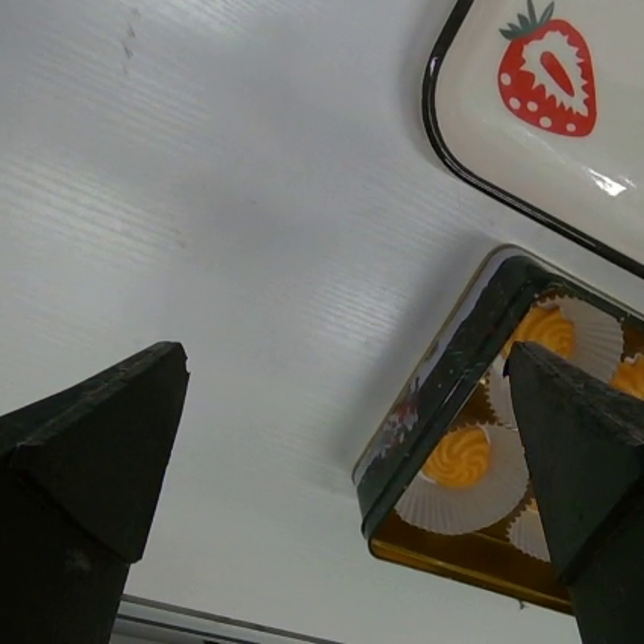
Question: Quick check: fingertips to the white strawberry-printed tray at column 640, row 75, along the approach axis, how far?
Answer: Roughly 176 mm ahead of the tips.

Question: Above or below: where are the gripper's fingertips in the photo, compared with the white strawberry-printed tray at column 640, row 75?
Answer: In the photo, the gripper's fingertips are below the white strawberry-printed tray at column 640, row 75.

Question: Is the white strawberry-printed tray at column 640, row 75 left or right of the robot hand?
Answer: Confirmed: right.

